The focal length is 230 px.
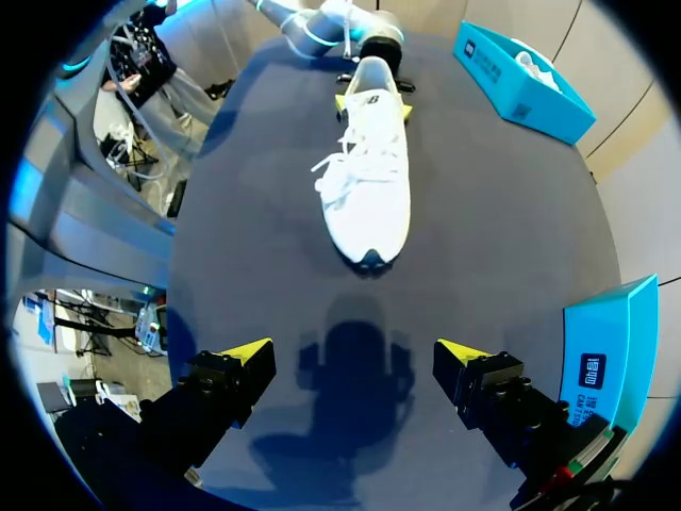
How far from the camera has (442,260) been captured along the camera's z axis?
270mm

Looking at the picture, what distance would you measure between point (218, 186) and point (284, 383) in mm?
313

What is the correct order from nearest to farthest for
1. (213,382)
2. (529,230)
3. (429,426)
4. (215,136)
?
(213,382) < (429,426) < (529,230) < (215,136)

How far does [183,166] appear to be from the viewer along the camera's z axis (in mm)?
1251

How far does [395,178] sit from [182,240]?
0.332 m

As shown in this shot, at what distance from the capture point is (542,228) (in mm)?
279

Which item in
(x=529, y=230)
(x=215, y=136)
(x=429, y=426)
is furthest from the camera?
(x=215, y=136)

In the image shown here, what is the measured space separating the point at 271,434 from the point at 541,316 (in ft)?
1.377

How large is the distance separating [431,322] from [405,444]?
0.170 meters

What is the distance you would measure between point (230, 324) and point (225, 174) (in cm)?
24.3

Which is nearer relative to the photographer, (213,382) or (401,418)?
(213,382)

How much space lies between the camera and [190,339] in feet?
0.808

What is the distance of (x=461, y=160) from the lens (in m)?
0.308

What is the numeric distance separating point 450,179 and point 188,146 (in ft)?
5.393

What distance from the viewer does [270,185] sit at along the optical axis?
299 mm

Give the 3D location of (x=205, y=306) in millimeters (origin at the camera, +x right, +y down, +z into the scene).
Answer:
(-209, 62, 258)

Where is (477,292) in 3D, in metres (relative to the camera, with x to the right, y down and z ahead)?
(0.158, 0.039, 0.259)

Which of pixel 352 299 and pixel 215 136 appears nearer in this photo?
pixel 352 299

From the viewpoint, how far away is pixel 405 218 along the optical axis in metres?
0.230

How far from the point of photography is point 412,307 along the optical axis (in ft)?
0.842

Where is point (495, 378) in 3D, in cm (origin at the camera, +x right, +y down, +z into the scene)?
(5.1, 4.2, 6.2)

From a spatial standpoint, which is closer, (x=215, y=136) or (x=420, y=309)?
(x=420, y=309)

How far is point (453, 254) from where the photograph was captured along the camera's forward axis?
271 mm
